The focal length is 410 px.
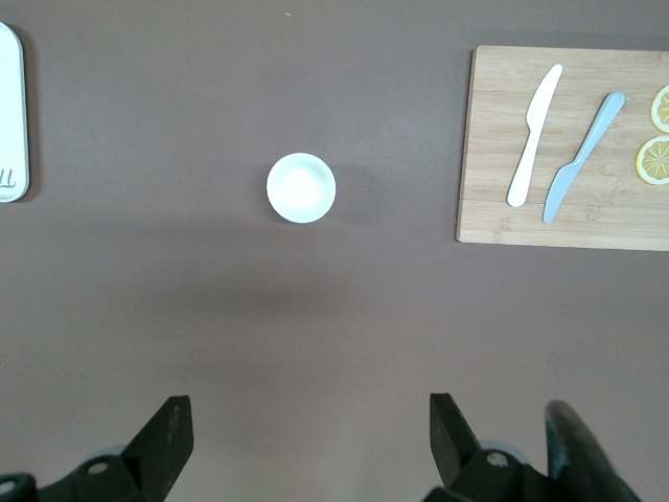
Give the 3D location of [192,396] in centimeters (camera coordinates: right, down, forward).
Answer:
(-20.7, 20.7, 57.8)

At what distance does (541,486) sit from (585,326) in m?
0.537

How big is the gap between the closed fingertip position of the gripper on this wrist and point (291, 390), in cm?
43.5

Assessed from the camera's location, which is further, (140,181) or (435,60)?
(140,181)

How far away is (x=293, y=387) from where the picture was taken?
573 mm

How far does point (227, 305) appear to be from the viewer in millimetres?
553

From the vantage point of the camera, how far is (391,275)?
54.2 centimetres

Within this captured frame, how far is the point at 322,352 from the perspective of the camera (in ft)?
1.847

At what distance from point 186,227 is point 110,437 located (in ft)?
1.116

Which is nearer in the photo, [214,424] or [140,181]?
[140,181]

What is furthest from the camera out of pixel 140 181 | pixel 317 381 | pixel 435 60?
pixel 317 381

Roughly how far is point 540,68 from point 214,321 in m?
0.524

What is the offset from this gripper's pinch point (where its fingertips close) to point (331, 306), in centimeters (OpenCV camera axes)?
(0.4, 1.4, 38.7)

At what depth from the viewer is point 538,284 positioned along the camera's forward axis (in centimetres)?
54.1

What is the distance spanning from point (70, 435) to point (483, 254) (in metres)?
0.649

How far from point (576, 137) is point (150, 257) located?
56.8cm

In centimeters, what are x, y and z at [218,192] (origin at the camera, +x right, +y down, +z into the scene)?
(-15.4, -7.8, 52.7)

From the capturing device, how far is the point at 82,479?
9.9 cm

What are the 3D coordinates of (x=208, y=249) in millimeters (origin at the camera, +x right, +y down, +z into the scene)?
(-171, -4, 540)

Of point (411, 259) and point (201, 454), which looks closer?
point (411, 259)

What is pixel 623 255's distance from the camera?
532 millimetres

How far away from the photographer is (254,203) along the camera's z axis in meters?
0.529

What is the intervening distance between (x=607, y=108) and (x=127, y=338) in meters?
0.691

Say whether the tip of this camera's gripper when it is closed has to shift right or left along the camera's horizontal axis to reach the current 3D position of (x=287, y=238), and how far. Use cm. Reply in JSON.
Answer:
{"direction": "left", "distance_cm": 5.4}

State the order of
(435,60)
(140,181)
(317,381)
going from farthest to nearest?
(317,381)
(140,181)
(435,60)

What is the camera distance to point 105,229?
537 mm

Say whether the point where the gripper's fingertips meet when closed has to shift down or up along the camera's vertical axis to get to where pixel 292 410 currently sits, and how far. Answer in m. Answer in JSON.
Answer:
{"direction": "down", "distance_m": 0.167}
